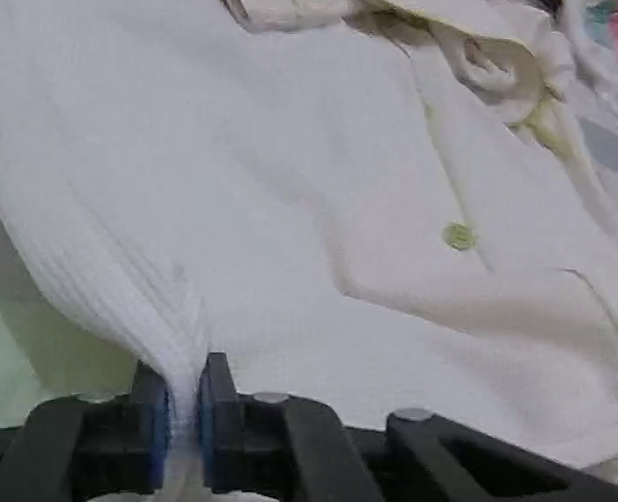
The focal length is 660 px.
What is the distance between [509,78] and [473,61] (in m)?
0.033

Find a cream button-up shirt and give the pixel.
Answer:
(224,129)

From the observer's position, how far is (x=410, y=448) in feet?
0.293

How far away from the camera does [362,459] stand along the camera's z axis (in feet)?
0.284

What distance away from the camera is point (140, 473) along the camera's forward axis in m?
0.092

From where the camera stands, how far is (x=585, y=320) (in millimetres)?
248

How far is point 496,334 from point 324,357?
7.9 centimetres

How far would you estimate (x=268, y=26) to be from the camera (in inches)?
12.97

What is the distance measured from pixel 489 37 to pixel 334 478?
412 mm

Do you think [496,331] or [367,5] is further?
[367,5]

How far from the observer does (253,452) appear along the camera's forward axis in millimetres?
97

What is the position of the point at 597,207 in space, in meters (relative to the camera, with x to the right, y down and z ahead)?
(0.205, -0.029, 0.433)

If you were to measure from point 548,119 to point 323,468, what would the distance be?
1.420ft

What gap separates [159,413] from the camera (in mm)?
102

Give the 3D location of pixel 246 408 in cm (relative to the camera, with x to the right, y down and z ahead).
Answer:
(-1.0, 2.6, 10.6)

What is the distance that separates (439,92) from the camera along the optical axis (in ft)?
1.283
